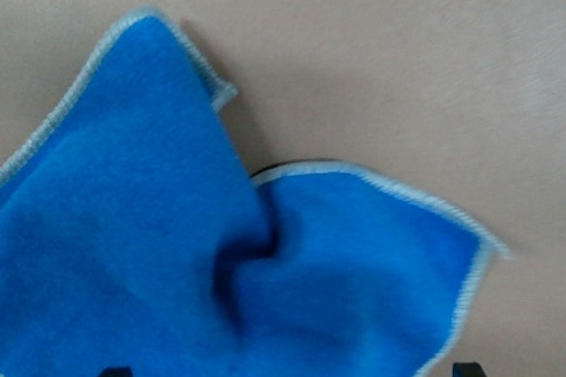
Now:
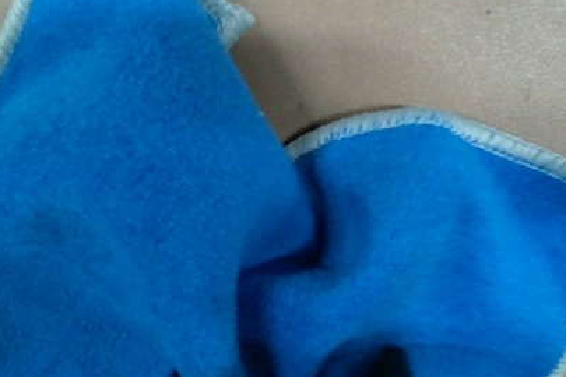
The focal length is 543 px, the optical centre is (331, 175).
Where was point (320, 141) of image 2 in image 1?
[276, 176]
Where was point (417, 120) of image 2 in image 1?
[340, 170]
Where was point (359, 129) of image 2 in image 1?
[303, 171]
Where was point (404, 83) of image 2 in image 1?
[334, 142]
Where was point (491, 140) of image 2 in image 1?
[392, 187]
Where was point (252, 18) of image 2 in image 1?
[236, 92]
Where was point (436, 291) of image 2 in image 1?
[338, 281]
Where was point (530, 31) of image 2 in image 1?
[420, 115]
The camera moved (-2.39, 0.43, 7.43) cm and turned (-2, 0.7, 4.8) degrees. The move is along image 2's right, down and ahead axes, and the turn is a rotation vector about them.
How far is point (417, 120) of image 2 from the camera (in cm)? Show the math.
In image 1: (340, 170)
Lens distortion: small
With the camera's turn undone = (340, 170) rotated by (2, -0.7, -4.8) degrees = (332, 151)
Disparity in x = 332 − 417 = -85 px
Pixels from centre = 332 − 331 = 1 px
Depth = (focal length × move right − pixels from centre × move ahead) / disparity = (543 × (-2.39) − 1 × 7.43) / (-85) = (-1297.77 − 7.43) / (-85) = -1305.2 / (-85) = 15.4 cm
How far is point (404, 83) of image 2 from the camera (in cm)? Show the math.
In image 1: (334, 142)
Lens distortion: small
With the camera's turn undone = (334, 142) rotated by (2, -0.7, -4.8) degrees = (324, 123)
Disparity in x = 324 − 404 = -80 px
Pixels from centre = 324 − 331 = -7 px
Depth = (focal length × move right − pixels from centre × move ahead) / disparity = (543 × (-2.39) − (-7) × 7.43) / (-80) = (-1297.77 − (-52.01)) / (-80) = -1245.76 / (-80) = 15.6 cm
